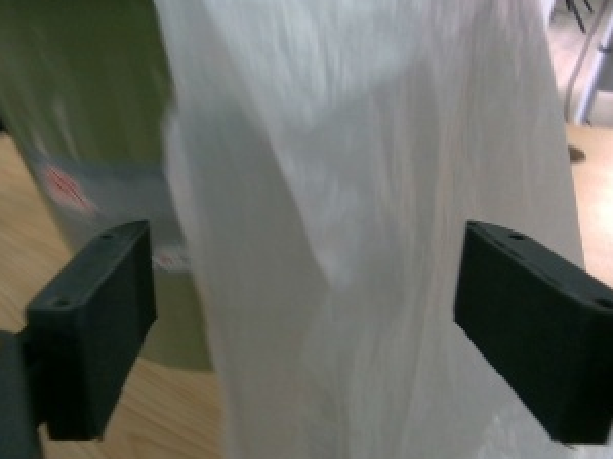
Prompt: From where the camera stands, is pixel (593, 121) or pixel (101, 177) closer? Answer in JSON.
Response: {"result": "pixel (101, 177)"}

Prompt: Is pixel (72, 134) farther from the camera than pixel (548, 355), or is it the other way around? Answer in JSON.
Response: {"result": "pixel (72, 134)"}

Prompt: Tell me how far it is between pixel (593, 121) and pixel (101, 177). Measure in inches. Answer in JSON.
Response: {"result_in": 94.5}

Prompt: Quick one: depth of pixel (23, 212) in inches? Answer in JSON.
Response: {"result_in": 14.3}

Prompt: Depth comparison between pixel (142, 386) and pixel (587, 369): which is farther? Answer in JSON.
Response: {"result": "pixel (142, 386)"}

